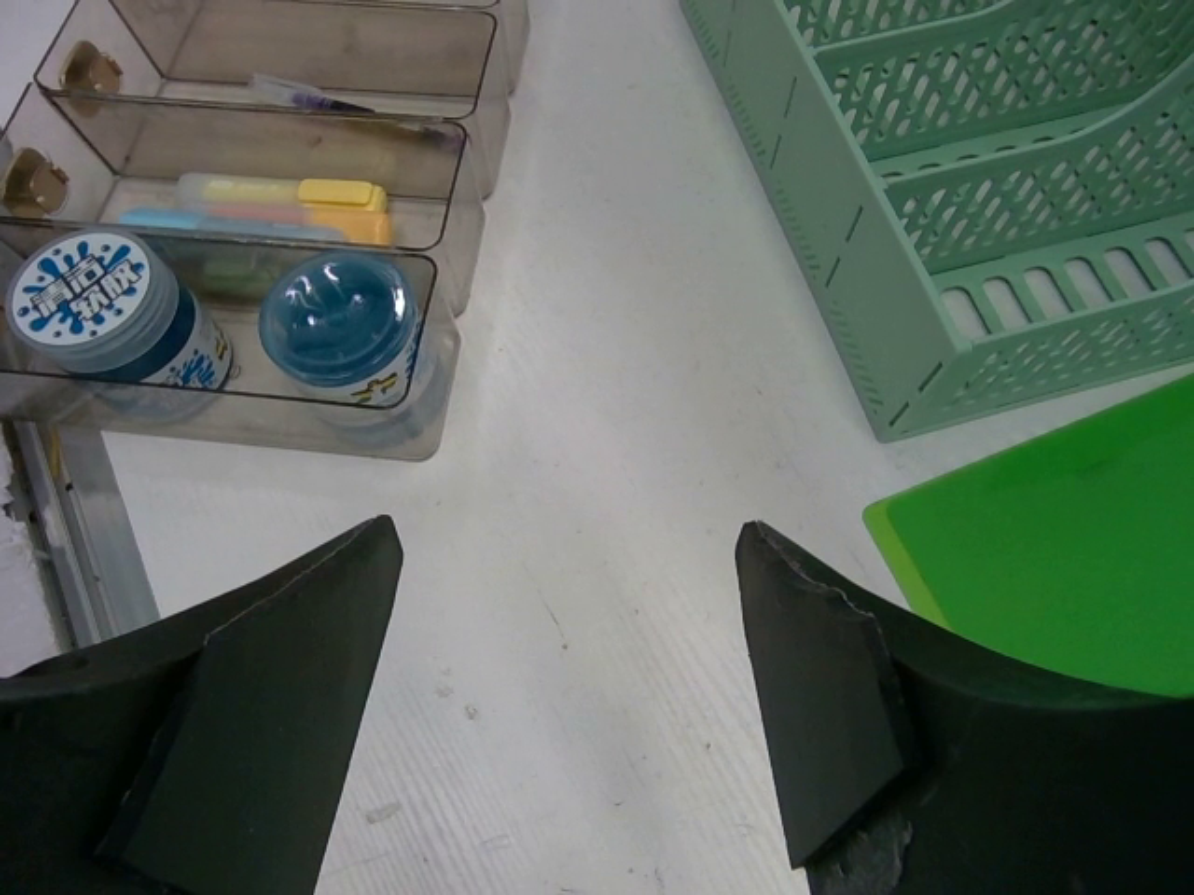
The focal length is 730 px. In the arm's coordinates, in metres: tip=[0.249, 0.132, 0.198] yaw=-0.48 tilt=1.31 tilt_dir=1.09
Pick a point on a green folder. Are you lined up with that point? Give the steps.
Green folder: pixel (1047, 550)
Where the gripper would land if lowered straight down: (582, 671)
Error right in the image ≈ 0.212 m
Error up in the image ≈ 0.053 m
Image right, in the arm's axes = (cos(yaw), sin(yaw)) = (cos(-0.48), sin(-0.48)) = (0.887, -0.462)
Image up, in the arm's axes = (-sin(yaw), cos(yaw)) = (0.462, 0.887)
Move = error right × image right + error up × image up = 0.212 × (0.887, -0.462) + 0.053 × (0.462, 0.887) = (0.213, -0.051) m
New position = tip + move = (0.249, 0.132) + (0.213, -0.051) = (0.462, 0.081) m
Distance to move = √(0.213² + (-0.051)²) = 0.219 m
Lined up (within 0.02 m)? 0.219 ≥ 0.02, so no
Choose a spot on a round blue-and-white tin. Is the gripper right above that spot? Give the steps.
Round blue-and-white tin: pixel (97, 302)
Where the gripper would land if lowered straight down: (582, 671)
Error right in the image ≈ -0.207 m
Error up in the image ≈ 0.139 m
Image right, in the arm's axes = (cos(yaw), sin(yaw)) = (cos(-0.48), sin(-0.48)) = (0.887, -0.462)
Image up, in the arm's axes = (-sin(yaw), cos(yaw)) = (0.462, 0.887)
Move = error right × image right + error up × image up = -0.207 × (0.887, -0.462) + 0.139 × (0.462, 0.887) = (-0.119, 0.219) m
New position = tip + move = (0.249, 0.132) + (-0.119, 0.219) = (0.130, 0.351) m
Distance to move = √((-0.119)² + 0.219²) = 0.249 m
Lined up (within 0.02 m)? 0.249 ≥ 0.02, so no
